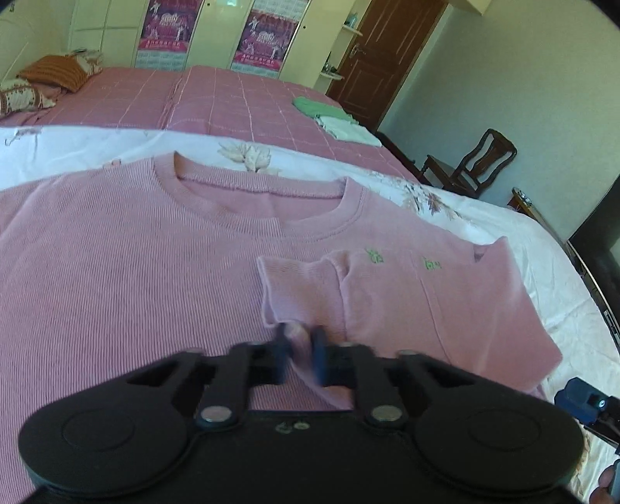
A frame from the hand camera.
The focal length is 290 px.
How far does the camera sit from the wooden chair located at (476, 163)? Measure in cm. 210.7 centimetres
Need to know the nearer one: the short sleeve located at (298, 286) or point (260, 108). the short sleeve located at (298, 286)
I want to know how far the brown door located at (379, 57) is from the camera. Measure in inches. 94.1 inches
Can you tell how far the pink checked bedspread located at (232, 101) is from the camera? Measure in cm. 105.1 centimetres
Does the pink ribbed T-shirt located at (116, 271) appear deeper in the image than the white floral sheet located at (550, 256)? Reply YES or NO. NO
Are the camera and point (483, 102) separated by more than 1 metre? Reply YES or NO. YES
